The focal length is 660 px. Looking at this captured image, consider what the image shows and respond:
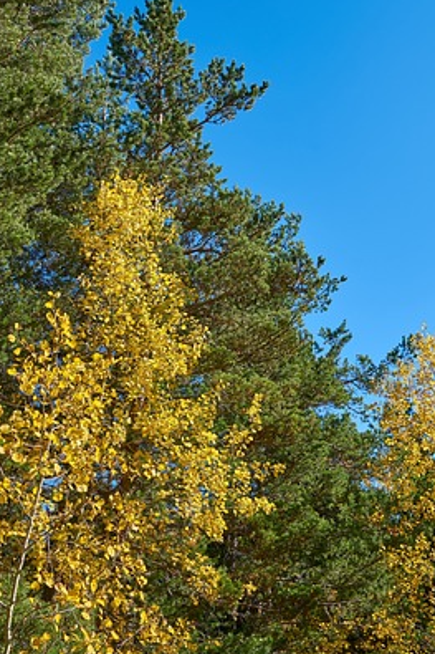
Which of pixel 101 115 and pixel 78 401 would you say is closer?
pixel 78 401

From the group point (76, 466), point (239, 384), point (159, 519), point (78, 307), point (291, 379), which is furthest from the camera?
point (291, 379)

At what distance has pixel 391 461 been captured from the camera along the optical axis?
12757 millimetres

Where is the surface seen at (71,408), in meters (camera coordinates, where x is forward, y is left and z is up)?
(3.96, 0.86, -0.48)

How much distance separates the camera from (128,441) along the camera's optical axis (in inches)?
292

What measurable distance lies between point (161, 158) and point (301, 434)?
222 inches

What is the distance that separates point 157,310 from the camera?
789 centimetres

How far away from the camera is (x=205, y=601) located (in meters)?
10.3

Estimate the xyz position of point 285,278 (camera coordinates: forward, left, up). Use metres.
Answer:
(14.40, -1.48, 1.05)

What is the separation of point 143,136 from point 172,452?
616 cm

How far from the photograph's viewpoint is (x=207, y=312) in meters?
11.4

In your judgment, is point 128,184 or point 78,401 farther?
point 128,184

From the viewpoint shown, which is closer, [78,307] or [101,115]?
[78,307]

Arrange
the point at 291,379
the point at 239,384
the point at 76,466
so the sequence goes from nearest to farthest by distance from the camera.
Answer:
the point at 76,466 < the point at 239,384 < the point at 291,379

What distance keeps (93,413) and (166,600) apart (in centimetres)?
565

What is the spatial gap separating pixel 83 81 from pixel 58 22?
1348mm

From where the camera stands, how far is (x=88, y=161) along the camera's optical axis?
1019cm

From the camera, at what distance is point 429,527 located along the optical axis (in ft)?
43.4

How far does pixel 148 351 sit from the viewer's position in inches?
276

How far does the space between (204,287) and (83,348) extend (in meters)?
4.35

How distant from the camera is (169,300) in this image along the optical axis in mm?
8000

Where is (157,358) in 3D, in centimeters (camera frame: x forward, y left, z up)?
(682, 61, -32)

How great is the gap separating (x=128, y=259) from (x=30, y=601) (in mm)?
3800
